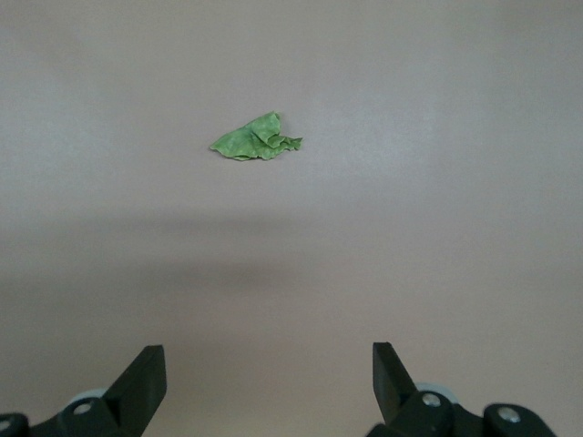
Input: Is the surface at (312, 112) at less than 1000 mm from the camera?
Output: yes
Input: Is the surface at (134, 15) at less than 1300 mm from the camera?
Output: yes
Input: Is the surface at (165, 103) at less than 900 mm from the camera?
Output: yes
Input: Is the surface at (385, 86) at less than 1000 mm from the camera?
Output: yes
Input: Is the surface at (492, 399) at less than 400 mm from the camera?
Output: no
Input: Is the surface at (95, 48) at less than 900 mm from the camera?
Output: yes
